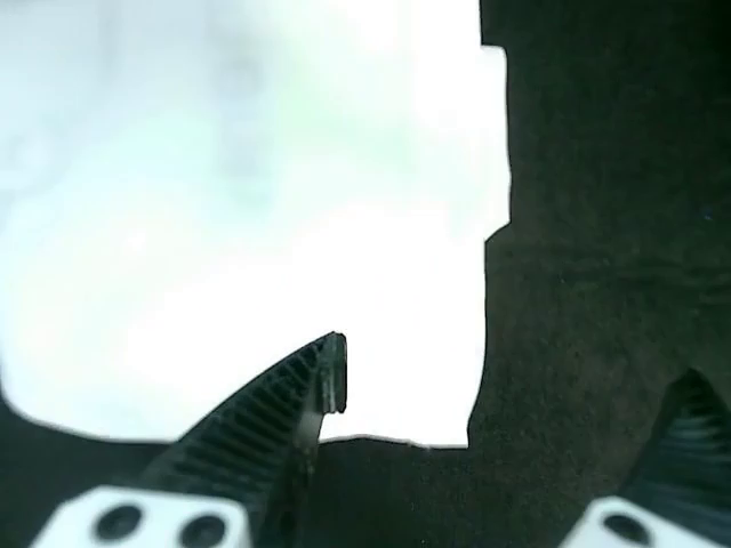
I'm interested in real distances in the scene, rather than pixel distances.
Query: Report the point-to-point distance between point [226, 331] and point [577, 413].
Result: around 14.0 centimeters
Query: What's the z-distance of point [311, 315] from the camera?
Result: around 19.5 centimeters
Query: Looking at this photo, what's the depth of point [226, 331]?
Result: around 20.1 centimeters
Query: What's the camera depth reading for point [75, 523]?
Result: around 7.2 centimeters
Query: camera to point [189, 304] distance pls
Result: around 19.9 centimeters
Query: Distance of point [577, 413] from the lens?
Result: around 20.0 centimeters
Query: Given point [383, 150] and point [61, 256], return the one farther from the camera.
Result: point [61, 256]
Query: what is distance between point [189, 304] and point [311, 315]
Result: around 4.8 centimeters
